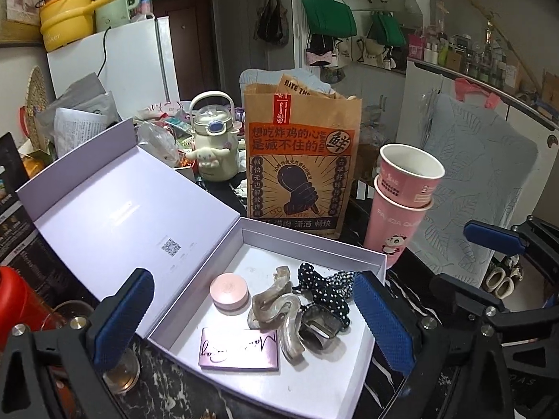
Which of the cream kettle-shaped bottle at 216,135 or the box lid at 112,210 does not have the other one to its right, from the camera's view?
Options: the cream kettle-shaped bottle | the box lid
the cream kettle-shaped bottle
If the aim is to nudge the pink round compact at 229,289 so it ends up further from the black dotted bow clip at 326,296, should the gripper contact the pink round compact at 229,289 on its left or right side from the camera's perspective?
Options: left | right
right
Reading the scene right to left like a line of text, which comes first, the pink round compact at 229,289 or the box lid at 112,210?
Options: the box lid | the pink round compact
the pink round compact
Viewing this photo on a small screen that starts at the top and scrolls down, which of the cream kettle-shaped bottle at 216,135 or the pink round compact at 229,289 comes into view last?
Options: the pink round compact | the cream kettle-shaped bottle
the pink round compact
Exchanging the cream kettle-shaped bottle at 216,135 with the black dotted bow clip at 326,296, does the black dotted bow clip at 326,296 travel toward the image's left or right side?
Options: right | left
left
